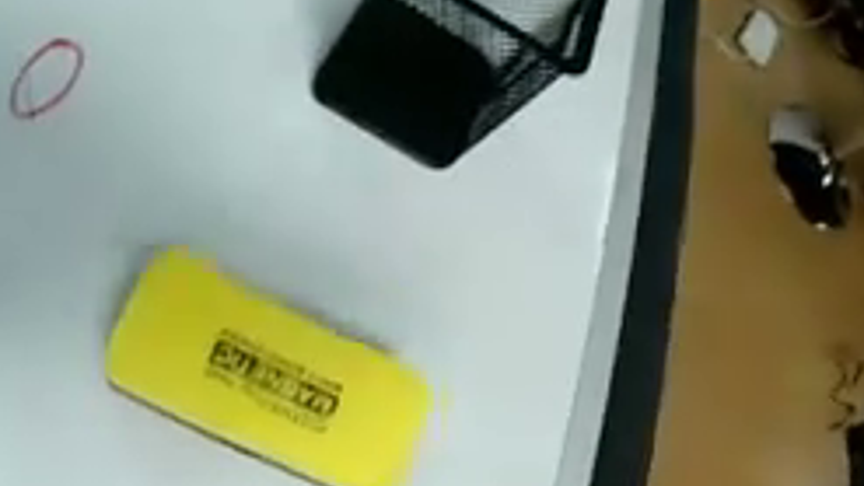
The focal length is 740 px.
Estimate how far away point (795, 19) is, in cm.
216.7
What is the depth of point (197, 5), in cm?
29.1
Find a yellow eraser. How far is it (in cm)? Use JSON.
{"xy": [211, 351], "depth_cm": 22.7}
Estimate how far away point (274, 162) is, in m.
0.29
